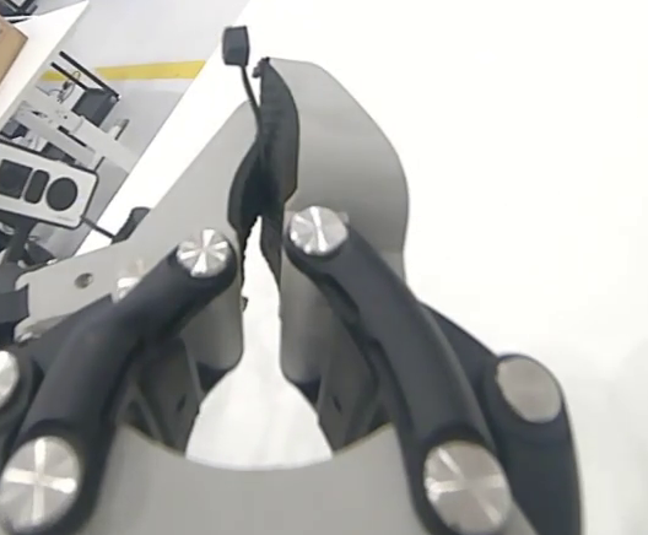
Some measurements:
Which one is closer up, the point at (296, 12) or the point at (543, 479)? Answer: The point at (296, 12) and the point at (543, 479) differ in depth, and the closer of them is the point at (543, 479).
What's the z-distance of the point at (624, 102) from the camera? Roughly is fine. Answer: The camera is separated from the point at (624, 102) by 30 cm.
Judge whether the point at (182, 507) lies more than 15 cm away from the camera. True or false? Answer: false
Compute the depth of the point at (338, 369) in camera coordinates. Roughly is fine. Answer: The z-distance from the camera to the point at (338, 369) is 9 cm.
